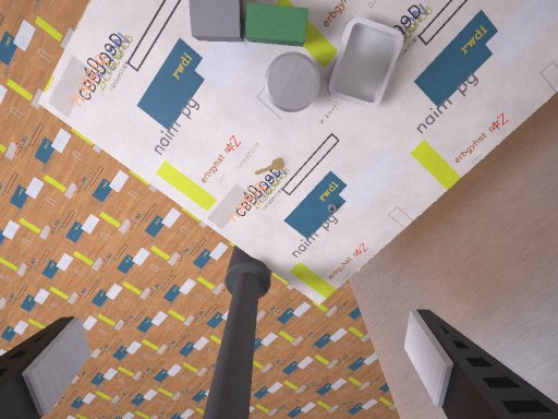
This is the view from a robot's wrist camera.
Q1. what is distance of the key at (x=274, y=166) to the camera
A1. 49.9 centimetres

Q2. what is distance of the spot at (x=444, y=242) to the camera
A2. 69.7 centimetres

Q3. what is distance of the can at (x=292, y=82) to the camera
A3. 34.1 centimetres

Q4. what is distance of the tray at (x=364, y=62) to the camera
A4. 44.0 centimetres

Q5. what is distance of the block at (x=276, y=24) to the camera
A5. 38.8 centimetres

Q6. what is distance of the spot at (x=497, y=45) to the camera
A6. 43.4 centimetres

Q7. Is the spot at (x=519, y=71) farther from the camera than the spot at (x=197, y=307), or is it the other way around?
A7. The spot at (x=197, y=307)

